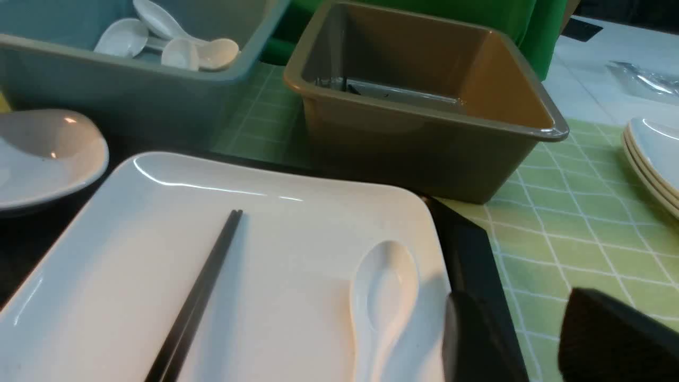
What's the depth of point 433,343 in this frame?
A: 501 mm B: 1588 mm C: 282 mm D: 892 mm

C: 282 mm

quick check: point 155,266 or point 340,185 closer to cam?
A: point 340,185 B: point 155,266

B: point 155,266

From where the camera stands, is point 89,46 or the spoon near 385,292 closer?
A: point 89,46 B: the spoon near 385,292

B: the spoon near 385,292

Estimate the camera's range to point 59,186.
A: 351 mm B: 214 mm

A: 351 mm

